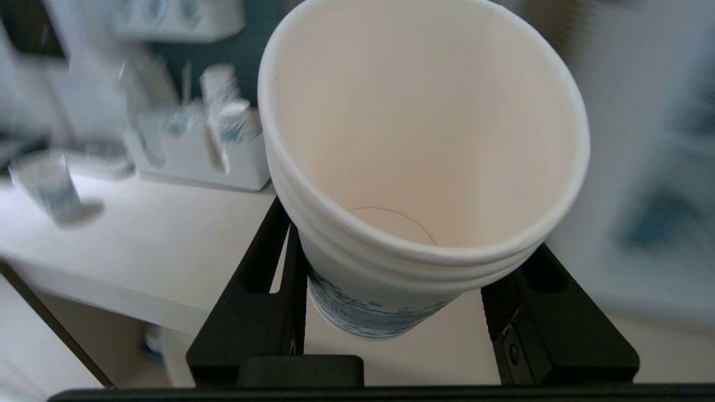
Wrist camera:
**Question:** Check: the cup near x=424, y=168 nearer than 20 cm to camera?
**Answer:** Yes

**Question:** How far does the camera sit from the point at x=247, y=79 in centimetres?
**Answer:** 71.5 cm

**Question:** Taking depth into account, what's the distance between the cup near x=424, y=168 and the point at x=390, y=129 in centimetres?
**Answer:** 2.1 cm

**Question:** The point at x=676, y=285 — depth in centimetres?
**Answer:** 43.1 cm

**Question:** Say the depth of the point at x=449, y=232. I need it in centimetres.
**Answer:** 14.2 cm

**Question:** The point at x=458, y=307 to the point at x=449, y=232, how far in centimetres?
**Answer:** 35.9 cm

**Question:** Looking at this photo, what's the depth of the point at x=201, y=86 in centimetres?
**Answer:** 75.3 cm

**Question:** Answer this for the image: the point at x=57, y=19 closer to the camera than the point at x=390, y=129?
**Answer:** No

